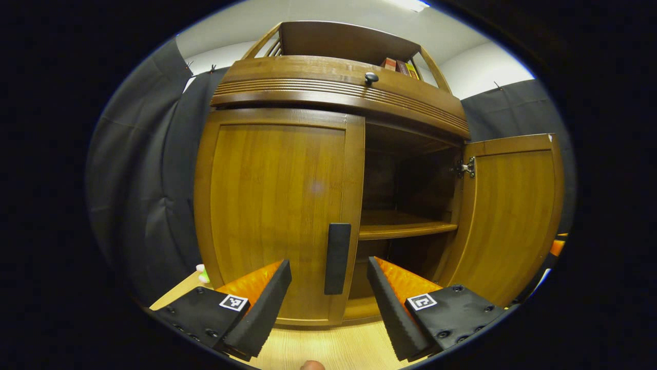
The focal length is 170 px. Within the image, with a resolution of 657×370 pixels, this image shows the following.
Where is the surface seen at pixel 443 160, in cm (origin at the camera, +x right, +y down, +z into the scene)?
(33.2, -8.5, 38.0)

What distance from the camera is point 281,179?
0.814ft

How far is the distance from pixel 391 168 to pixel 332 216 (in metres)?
0.47

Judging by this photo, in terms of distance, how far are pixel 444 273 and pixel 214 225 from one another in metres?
0.55

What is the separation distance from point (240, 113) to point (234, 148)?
0.07 metres

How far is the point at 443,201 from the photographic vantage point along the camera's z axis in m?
0.37

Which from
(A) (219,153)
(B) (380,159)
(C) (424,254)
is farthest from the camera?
(B) (380,159)

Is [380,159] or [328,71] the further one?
[380,159]

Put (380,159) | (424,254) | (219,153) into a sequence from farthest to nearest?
(380,159) > (424,254) > (219,153)

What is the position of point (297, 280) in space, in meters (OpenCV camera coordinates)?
(-0.055, 0.198, 0.254)

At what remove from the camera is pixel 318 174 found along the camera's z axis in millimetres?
258

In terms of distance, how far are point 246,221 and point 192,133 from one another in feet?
2.93

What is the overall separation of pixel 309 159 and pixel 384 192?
1.501ft

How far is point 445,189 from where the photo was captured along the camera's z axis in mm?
365

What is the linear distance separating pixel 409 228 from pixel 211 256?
0.40m

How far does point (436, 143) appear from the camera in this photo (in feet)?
1.09

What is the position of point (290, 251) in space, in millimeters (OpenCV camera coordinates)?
(-62, 125, 252)

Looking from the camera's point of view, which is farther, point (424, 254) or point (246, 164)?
point (424, 254)

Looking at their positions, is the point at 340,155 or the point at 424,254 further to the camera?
the point at 424,254

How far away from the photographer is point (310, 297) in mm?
258

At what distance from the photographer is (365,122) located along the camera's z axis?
0.886 feet

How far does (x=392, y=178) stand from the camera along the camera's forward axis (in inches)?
24.91

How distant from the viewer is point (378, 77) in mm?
264
